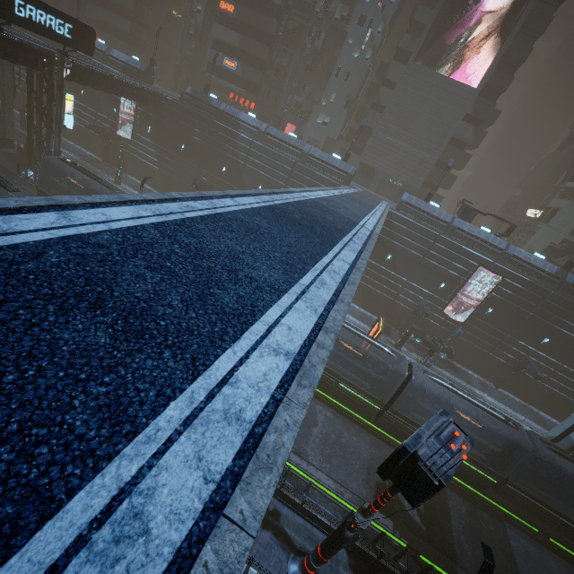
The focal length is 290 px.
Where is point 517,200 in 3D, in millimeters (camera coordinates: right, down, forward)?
(45968, -17227, 57125)

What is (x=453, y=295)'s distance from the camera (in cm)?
3222

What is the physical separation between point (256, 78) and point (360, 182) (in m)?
20.8

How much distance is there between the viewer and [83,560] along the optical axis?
1.58 meters

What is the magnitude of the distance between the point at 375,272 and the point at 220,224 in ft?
99.1

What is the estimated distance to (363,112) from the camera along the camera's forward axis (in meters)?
41.6

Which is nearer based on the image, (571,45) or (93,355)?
(93,355)

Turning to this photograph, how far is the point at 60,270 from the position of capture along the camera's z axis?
10.9ft

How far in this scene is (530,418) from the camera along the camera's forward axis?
1198 inches

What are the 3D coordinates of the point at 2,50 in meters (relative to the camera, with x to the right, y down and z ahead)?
(-21.46, -17.81, 21.62)

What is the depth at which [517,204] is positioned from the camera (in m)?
57.2

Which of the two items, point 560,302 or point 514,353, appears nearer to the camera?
point 560,302

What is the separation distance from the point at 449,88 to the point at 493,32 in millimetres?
23408

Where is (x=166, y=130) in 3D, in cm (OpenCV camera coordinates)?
(-1599, -2074, 3803)

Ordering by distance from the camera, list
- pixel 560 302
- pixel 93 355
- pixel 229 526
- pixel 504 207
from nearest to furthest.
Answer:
pixel 229 526 → pixel 93 355 → pixel 560 302 → pixel 504 207

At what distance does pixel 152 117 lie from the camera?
3794 centimetres

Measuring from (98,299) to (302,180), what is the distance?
3333 cm

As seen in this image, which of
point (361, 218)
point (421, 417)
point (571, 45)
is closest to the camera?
point (361, 218)

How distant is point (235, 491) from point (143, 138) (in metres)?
47.2

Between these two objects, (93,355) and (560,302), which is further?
(560,302)

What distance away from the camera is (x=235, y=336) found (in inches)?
142

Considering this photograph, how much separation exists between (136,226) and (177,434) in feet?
12.5

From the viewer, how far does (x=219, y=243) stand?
5.71 metres
